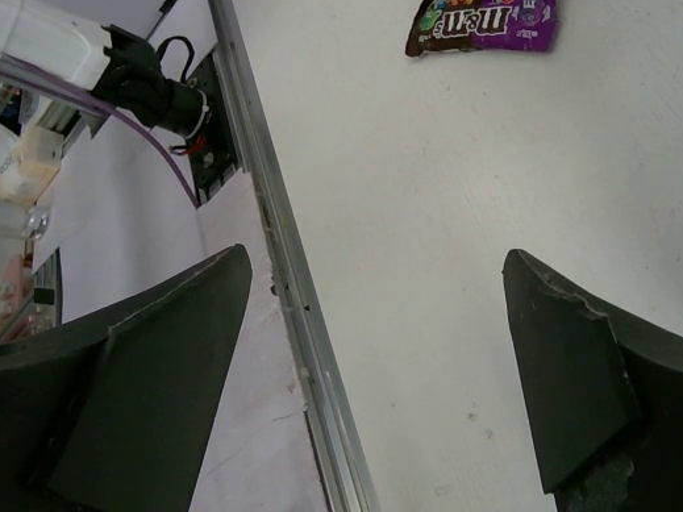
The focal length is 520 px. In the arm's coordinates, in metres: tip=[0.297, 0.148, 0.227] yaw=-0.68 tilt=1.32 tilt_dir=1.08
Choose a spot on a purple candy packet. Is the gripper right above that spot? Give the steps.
Purple candy packet: pixel (509, 17)
Where the gripper would land: (596, 336)
Gap right in the picture ≈ -0.027 m
Gap up in the picture ≈ 0.238 m
Picture right, in the arm's axes = (cos(yaw), sin(yaw)) = (cos(-0.68), sin(-0.68)) = (0.778, -0.629)
Picture up, in the arm's axes = (-sin(yaw), cos(yaw)) = (0.629, 0.778)
Move = gap right × picture right + gap up × picture up = -0.027 × (0.778, -0.629) + 0.238 × (0.629, 0.778) = (0.129, 0.202) m
New position = tip + move = (0.297, 0.148) + (0.129, 0.202) = (0.426, 0.350) m
Length of the move = √(0.129² + 0.202²) = 0.240 m
Lined up (within 0.02 m)? 0.240 ≥ 0.02, so no
